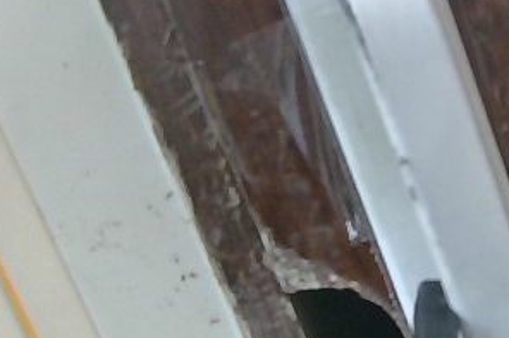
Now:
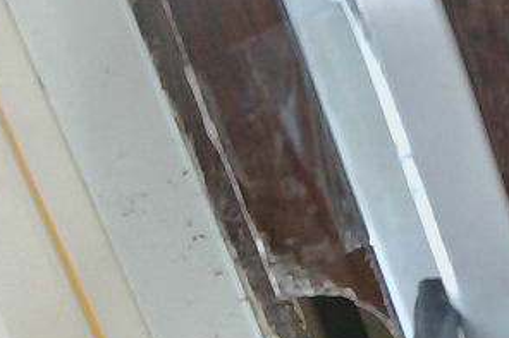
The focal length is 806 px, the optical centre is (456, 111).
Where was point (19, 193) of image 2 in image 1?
out of view
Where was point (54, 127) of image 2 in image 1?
out of view
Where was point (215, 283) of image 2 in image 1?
[211, 335]
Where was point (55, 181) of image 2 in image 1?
[2, 207]
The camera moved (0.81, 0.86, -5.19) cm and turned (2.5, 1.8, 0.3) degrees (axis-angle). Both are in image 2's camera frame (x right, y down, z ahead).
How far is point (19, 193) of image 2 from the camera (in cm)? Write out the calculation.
Same point in image 1: out of view, so can't triangulate
Depth ~ 20.6 cm
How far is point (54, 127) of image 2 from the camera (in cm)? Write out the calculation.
Same point in image 1: out of view, so can't triangulate
Depth ~ 20.7 cm
